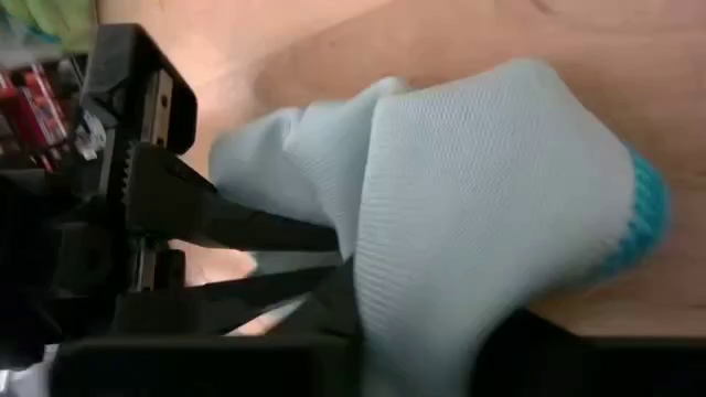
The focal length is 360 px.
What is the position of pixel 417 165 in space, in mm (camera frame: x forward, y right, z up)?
(84, 15, 8)

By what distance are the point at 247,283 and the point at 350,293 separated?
7.0 cm

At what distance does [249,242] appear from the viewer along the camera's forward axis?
13.2 cm

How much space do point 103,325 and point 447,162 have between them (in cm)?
13.0

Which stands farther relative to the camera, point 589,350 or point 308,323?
point 308,323

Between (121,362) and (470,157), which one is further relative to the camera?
(470,157)

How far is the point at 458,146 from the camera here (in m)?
0.083

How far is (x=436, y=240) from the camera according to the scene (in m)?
0.079

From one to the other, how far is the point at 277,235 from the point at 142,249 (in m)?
0.049

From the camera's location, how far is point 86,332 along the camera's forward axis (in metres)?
0.124

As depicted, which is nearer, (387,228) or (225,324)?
(387,228)

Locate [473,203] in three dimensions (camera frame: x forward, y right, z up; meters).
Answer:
(0.079, 0.026, 0.000)

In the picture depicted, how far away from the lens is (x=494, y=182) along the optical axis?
7.9cm

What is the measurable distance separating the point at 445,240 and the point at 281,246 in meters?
0.071

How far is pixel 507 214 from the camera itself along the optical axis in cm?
7.8

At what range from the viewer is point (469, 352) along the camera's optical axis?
0.070 m

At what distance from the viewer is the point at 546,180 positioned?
7.8 centimetres

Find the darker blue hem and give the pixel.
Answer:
(651, 222)
